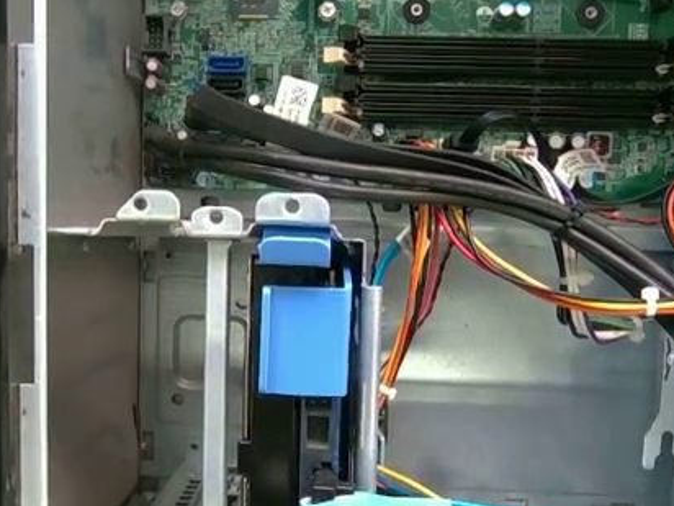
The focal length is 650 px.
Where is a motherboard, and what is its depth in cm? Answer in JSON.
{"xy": [370, 15], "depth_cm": 28.5}
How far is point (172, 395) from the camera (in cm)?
31.7
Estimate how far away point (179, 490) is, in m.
0.29
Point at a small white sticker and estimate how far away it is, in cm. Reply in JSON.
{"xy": [295, 100], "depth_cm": 22.2}
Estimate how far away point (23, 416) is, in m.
0.15
